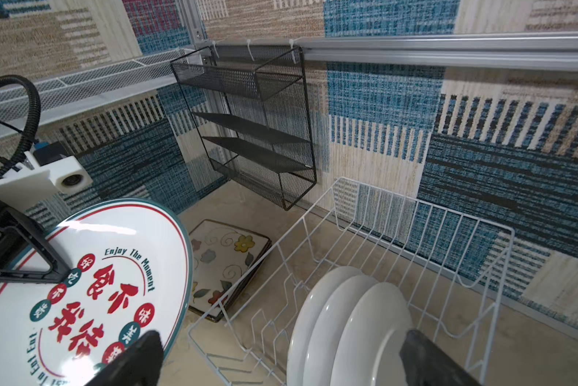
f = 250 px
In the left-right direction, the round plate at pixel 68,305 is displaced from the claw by 7.9 in to the left.
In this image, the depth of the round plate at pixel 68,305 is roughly 9.0 in.
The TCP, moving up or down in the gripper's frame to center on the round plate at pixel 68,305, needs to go 3.6 in down.
